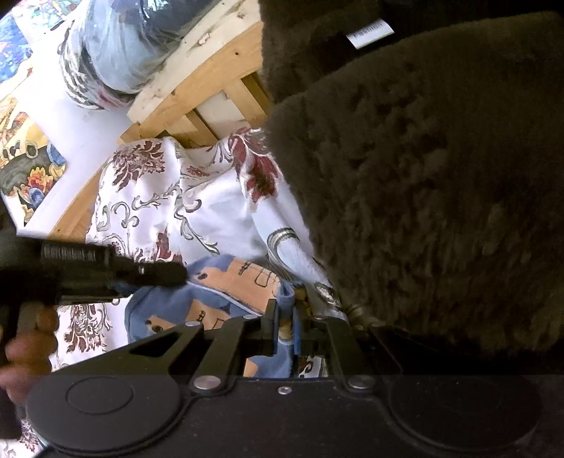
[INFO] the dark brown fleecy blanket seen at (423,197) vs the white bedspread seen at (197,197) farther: the white bedspread
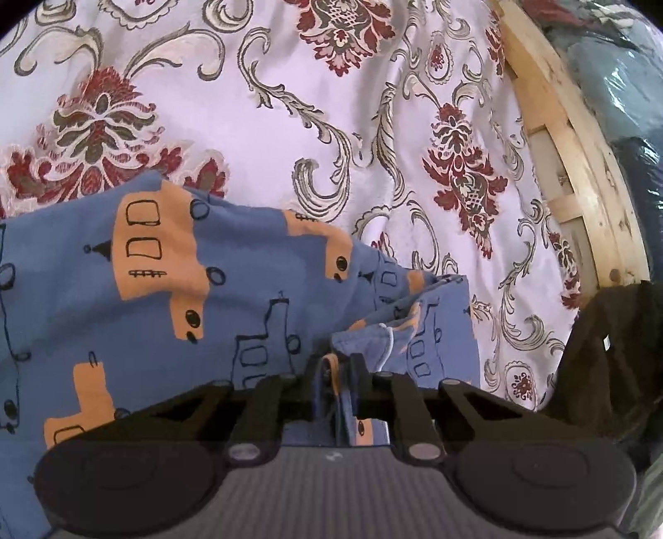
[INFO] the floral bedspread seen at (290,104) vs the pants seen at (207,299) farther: the floral bedspread
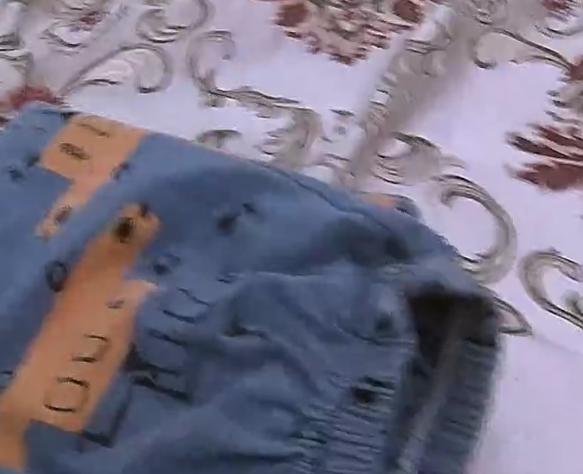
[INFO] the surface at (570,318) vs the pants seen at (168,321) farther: the surface at (570,318)
